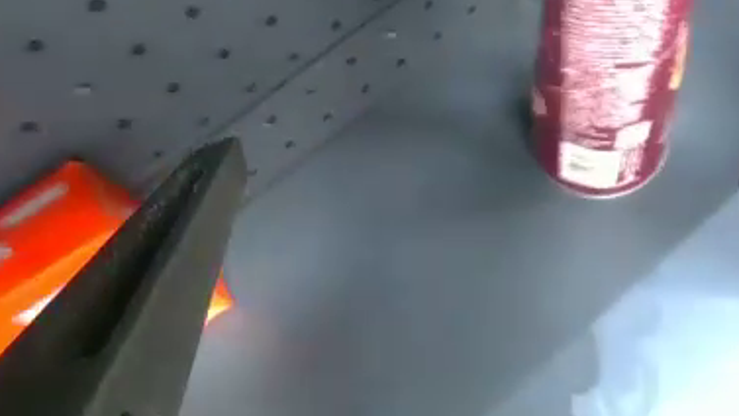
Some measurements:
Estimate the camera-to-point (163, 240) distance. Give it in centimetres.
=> Around 10.2 centimeters.
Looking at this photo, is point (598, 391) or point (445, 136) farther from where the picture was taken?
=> Point (445, 136).
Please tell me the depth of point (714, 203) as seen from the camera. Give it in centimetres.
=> Around 28.0 centimeters.
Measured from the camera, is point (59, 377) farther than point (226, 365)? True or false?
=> False.
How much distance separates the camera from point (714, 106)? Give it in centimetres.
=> Around 30.1 centimeters.
